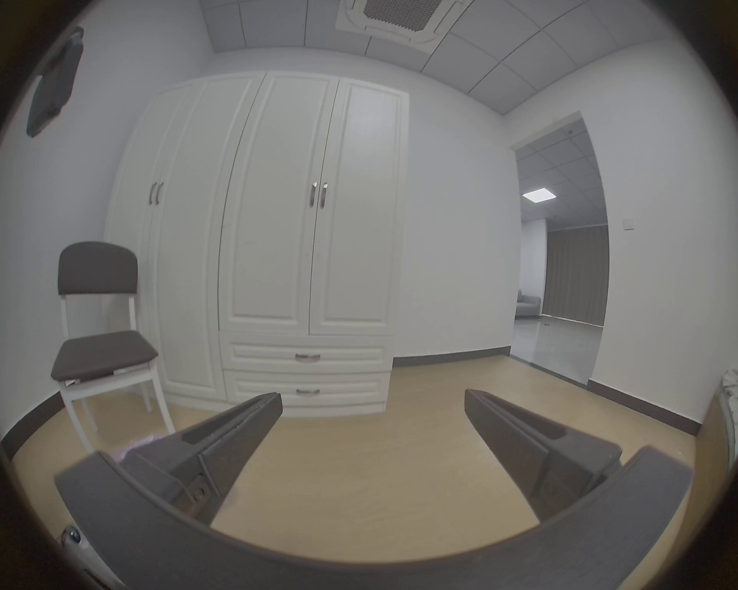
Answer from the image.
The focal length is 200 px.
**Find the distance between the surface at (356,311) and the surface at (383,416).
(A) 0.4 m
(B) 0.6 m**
(B) 0.6 m

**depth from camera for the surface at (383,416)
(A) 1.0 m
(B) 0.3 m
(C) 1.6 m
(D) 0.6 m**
(A) 1.0 m

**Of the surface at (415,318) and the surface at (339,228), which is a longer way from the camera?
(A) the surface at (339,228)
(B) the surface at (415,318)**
(B) the surface at (415,318)

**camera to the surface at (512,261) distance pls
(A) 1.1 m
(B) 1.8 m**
(B) 1.8 m

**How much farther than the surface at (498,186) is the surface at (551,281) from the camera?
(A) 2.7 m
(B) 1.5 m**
(A) 2.7 m

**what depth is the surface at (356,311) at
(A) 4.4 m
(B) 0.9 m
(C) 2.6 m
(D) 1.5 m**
(B) 0.9 m

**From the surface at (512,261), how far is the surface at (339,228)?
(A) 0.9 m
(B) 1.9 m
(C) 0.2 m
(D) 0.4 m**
(B) 1.9 m

